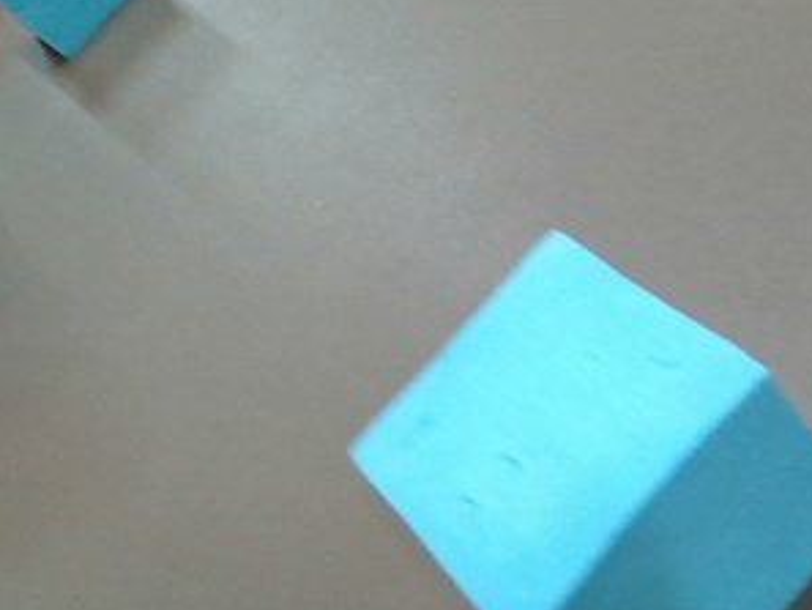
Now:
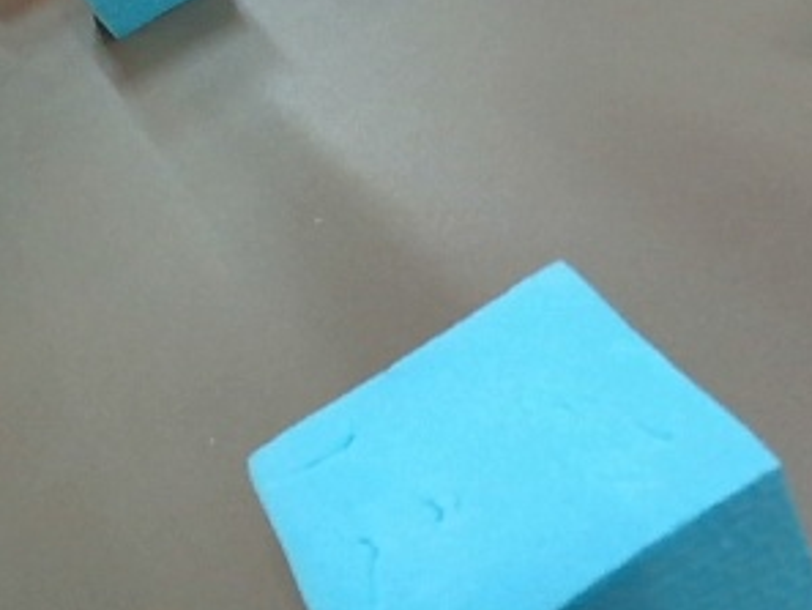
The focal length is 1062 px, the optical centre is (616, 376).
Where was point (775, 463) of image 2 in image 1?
[764, 370]
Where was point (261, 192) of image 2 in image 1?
[258, 186]
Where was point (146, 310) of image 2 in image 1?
[192, 320]
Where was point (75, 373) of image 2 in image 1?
[149, 391]
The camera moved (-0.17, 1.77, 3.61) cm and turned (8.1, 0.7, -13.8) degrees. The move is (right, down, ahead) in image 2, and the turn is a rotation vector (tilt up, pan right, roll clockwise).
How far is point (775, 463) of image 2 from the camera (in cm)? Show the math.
In image 1: (764, 370)
Lens distortion: small
With the camera's turn undone = (764, 370) rotated by (-8.1, -0.7, 13.8) degrees = (732, 554)
Disparity in y = 554 - 463 = 91 px
Pixels from centre = 554 - 376 = 178 px
Depth = (focal length * move down - pixels from centre * move ahead) / disparity = (1062 * 1.77 - 178 * 3.61) / 91 = (1879.74 - 642.58) / 91 = 1237.16 / 91 = 13.6 cm
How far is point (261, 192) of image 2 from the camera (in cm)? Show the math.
In image 1: (258, 186)
Lens distortion: small
With the camera's turn undone = (258, 186) rotated by (-8.1, -0.7, 13.8) degrees = (288, 257)
Disparity in y = 257 - 192 = 65 px
Pixels from centre = 257 - 376 = -119 px
Depth = (focal length * move down - pixels from centre * move ahead) / disparity = (1062 * 1.77 - (-119) * 3.61) / 65 = (1879.74 - (-429.59)) / 65 = 2309.33 / 65 = 35.5 cm
